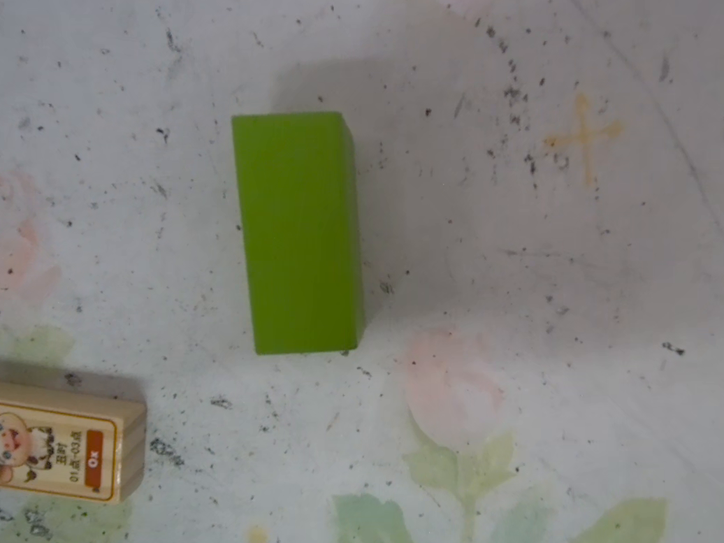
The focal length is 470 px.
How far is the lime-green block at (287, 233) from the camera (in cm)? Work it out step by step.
Real size ≈ 3.1 cm
Opposite edges: (243, 236), (358, 229)
Apparent size = √((358 - 243)² + (236 - 229)²) = 115 px
Distance from the camera = focal length · real size / apparent size = 470 · 3.1 / 115 = 12.7 cm
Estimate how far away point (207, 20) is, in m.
0.15
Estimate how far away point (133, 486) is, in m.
0.16
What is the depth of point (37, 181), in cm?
15.3
